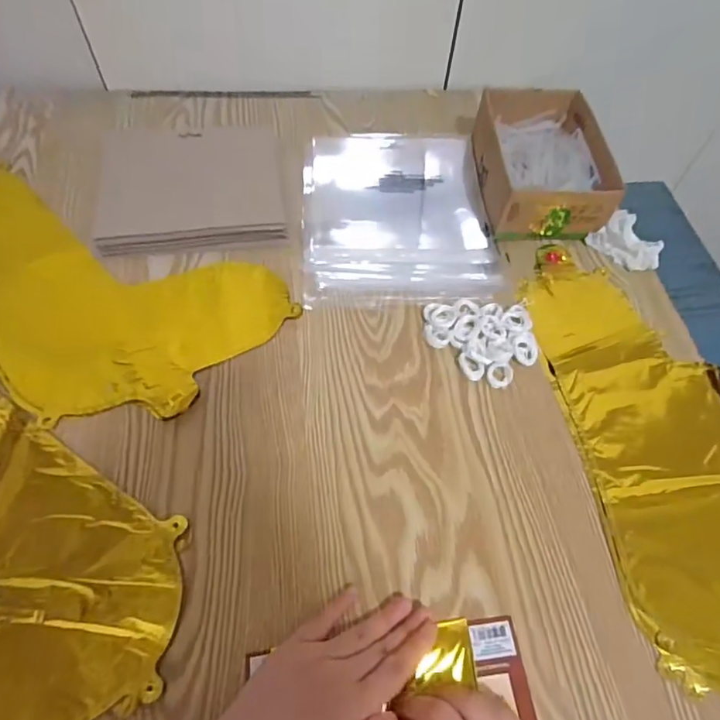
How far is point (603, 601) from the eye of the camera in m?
0.390

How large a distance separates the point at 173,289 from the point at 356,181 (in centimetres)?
24.7

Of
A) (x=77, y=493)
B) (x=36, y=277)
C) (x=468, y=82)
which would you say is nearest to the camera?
(x=77, y=493)

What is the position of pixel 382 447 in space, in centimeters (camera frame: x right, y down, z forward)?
(1.9, 7.6, 44.6)

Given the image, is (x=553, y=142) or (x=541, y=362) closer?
(x=541, y=362)

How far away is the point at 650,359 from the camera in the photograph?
49.7cm

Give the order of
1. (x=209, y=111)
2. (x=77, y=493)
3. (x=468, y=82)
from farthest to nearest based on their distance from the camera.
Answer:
(x=468, y=82) > (x=209, y=111) > (x=77, y=493)

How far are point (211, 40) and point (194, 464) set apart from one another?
0.575m

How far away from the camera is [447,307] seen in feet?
1.701

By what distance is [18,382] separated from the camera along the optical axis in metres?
0.465

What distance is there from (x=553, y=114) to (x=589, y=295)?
258 millimetres

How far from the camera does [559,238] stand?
0.599m

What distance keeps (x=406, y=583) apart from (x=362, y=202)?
414 mm

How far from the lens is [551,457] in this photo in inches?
17.85

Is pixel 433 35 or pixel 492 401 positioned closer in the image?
pixel 492 401

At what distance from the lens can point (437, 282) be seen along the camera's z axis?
553mm

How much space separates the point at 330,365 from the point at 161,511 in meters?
0.190

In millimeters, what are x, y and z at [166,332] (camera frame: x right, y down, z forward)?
(-185, -26, 501)

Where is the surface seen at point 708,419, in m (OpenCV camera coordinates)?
(0.325, 0.055, 0.478)

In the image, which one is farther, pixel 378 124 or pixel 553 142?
pixel 378 124

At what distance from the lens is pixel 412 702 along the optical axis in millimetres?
327

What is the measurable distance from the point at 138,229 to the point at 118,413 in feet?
0.729

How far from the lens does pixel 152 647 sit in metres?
0.356
